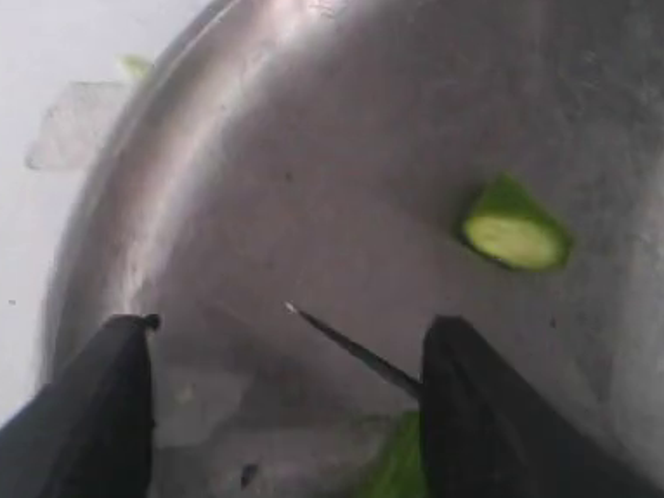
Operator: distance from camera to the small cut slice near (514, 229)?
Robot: 19.3 cm.
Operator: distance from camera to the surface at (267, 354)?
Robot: 19.5 cm.
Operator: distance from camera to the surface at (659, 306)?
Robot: 21.9 cm.
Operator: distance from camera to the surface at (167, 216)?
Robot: 18.9 cm.
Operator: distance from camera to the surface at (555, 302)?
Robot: 21.2 cm.
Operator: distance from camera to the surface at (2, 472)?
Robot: 7.9 cm.
